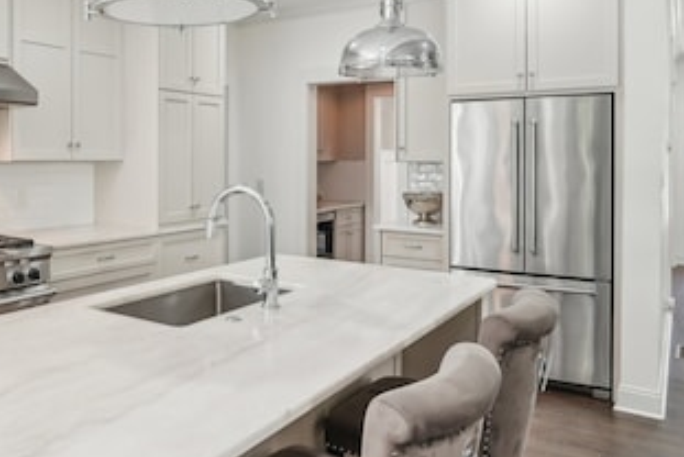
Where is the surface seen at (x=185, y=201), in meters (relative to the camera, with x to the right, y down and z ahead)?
(-1.05, -0.18, 4.49)

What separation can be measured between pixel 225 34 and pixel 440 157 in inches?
71.3

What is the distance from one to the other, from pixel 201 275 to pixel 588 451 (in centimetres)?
207

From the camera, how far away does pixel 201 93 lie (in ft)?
15.2

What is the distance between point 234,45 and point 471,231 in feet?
9.18

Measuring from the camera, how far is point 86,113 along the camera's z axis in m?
3.95

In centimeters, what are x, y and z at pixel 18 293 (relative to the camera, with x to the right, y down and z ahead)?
(-156, 32, 315)

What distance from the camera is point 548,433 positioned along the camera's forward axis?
12.4 ft

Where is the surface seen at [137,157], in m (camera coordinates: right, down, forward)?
(-1.33, -0.46, 4.29)

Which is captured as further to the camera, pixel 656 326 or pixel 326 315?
pixel 656 326

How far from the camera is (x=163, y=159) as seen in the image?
427 cm

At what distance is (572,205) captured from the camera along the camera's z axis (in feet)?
13.8

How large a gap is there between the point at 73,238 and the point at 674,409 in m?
3.43

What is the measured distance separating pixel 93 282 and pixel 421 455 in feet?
9.57

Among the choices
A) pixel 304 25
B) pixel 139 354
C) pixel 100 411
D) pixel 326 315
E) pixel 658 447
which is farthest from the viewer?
pixel 304 25

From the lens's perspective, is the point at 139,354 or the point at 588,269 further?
the point at 588,269

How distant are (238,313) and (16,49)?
2.26m

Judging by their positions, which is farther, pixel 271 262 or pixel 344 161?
pixel 344 161

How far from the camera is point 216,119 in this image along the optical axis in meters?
4.80

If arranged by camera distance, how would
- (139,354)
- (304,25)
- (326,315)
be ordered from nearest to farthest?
(139,354)
(326,315)
(304,25)

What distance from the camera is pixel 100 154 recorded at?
4.08 metres

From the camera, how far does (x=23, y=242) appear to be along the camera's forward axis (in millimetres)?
3254

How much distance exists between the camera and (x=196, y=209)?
4.62 m
